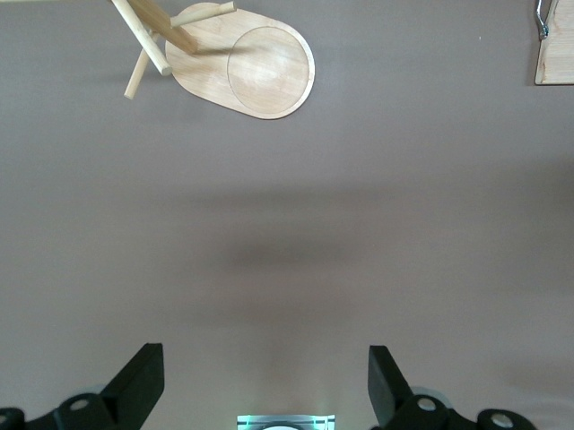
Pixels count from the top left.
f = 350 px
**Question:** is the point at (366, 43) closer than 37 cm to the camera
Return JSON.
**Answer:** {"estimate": false}

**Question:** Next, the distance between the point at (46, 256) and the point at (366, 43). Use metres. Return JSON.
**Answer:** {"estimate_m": 0.619}

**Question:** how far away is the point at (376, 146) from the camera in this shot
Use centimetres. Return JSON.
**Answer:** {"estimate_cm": 54.0}

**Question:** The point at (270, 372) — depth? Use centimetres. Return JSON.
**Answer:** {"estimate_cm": 65.7}

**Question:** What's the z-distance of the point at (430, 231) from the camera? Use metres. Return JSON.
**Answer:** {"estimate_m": 0.580}

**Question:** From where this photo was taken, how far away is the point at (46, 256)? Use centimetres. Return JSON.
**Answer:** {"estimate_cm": 58.5}

